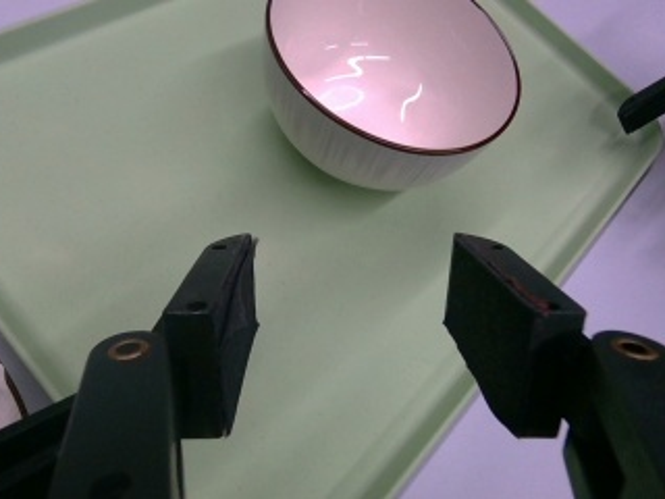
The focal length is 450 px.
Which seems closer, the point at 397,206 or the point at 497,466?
the point at 497,466

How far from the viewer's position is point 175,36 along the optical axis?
24.3 centimetres

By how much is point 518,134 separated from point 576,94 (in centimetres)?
7.2

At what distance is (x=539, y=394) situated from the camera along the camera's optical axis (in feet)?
0.255

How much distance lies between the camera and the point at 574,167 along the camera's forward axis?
0.957 feet

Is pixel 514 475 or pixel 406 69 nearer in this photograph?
pixel 514 475

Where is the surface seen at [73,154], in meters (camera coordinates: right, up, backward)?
(-0.118, 0.043, -0.199)

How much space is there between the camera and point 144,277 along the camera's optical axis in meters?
0.187

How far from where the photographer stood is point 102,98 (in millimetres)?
215

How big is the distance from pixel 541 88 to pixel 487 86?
0.411 feet

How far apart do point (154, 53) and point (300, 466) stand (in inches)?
8.46

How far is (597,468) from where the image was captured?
0.218 feet

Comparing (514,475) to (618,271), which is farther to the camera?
(618,271)

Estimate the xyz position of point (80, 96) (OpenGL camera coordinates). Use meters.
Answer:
(-0.122, 0.074, -0.211)

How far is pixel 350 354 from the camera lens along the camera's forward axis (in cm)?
20.1

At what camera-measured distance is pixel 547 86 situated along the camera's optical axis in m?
0.317

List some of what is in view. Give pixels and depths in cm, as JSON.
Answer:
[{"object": "bowl", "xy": [393, 88], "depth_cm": 24.4}]

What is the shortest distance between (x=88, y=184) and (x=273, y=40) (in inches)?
4.05
